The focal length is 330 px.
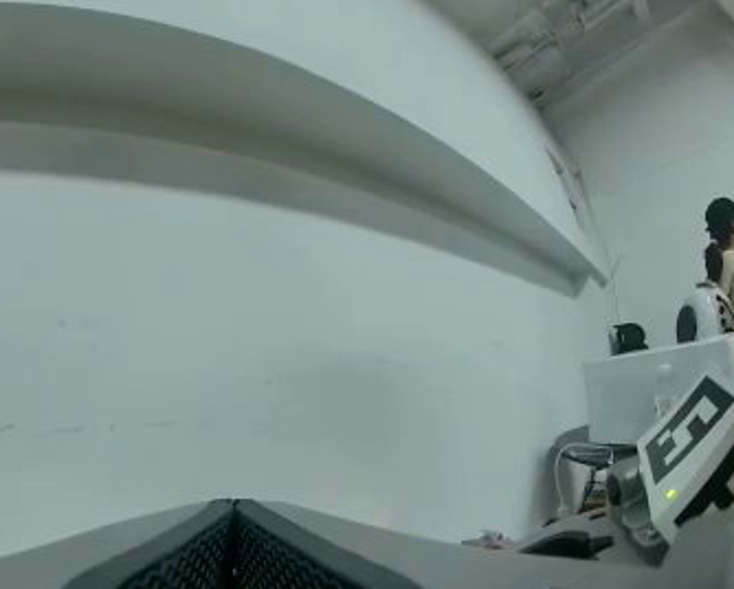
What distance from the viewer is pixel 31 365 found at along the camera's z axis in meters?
0.228

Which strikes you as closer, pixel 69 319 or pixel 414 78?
pixel 69 319

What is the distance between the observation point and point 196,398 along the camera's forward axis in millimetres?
363

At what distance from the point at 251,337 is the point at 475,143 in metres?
0.773

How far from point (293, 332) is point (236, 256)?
0.484 ft

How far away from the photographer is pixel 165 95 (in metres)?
0.422

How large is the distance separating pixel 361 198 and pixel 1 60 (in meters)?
0.684

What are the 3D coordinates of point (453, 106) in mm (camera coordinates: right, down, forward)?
(252, -488, 877)

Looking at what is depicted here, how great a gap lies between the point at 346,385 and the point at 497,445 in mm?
601

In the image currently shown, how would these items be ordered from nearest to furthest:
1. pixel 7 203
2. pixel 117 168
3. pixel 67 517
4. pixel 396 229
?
pixel 67 517 < pixel 7 203 < pixel 117 168 < pixel 396 229

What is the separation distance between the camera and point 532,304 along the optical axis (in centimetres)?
137.9

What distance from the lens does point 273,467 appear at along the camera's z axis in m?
0.416

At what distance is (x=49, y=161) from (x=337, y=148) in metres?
0.533

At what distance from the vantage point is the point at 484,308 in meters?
1.021

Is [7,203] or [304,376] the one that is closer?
[7,203]

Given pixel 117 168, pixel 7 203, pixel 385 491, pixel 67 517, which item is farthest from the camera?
pixel 385 491

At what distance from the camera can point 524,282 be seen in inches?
53.40

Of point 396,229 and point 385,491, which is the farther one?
point 396,229

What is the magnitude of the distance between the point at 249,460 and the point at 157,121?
541 millimetres

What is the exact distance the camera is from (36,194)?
10.72 inches

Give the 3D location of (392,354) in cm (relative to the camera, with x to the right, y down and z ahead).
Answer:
(5.1, 11.5, 65.6)

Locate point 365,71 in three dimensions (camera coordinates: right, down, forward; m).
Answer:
(0.024, -0.410, 0.585)

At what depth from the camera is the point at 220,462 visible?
36.3 cm
